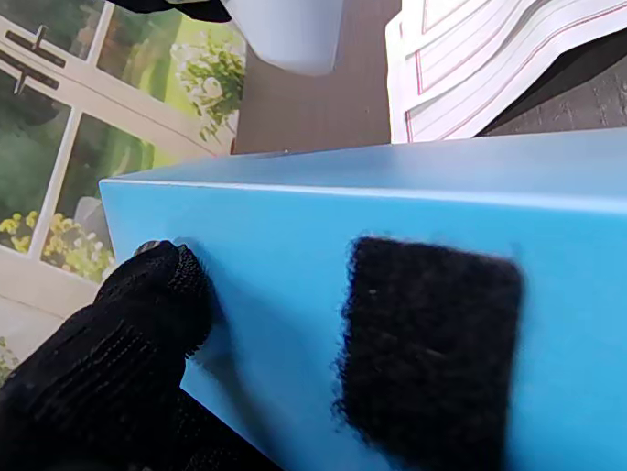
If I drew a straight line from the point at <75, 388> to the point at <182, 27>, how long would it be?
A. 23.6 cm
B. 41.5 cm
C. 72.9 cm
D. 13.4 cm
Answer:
C
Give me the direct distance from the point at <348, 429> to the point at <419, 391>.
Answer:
1.7 cm.
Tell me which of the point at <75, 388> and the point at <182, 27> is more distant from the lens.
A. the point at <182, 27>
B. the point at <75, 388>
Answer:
A
